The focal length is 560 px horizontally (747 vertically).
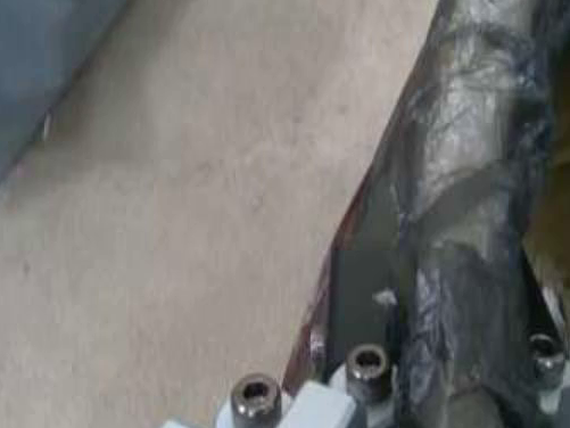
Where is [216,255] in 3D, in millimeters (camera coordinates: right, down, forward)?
(-66, 32, 566)

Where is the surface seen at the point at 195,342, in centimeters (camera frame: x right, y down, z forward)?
(-8.1, 8.9, 52.5)

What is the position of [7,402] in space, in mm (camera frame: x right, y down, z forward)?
(-237, 122, 507)

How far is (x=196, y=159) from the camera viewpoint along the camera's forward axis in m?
0.62

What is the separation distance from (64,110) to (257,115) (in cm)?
21.6

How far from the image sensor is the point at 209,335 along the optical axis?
0.53 meters

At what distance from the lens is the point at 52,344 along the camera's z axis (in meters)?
0.53

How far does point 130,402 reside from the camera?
0.50m

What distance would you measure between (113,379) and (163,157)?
192 mm

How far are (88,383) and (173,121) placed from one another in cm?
23.7

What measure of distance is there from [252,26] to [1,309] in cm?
36.7

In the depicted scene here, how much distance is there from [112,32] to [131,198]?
19.9 cm

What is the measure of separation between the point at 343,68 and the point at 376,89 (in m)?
0.05

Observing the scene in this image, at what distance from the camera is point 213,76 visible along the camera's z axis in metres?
0.68

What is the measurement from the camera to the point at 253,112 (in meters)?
0.65

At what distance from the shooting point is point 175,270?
560 millimetres

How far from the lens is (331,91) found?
0.66m

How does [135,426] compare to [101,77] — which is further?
[101,77]

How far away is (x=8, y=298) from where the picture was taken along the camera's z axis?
1.814 ft

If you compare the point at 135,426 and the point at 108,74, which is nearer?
the point at 135,426
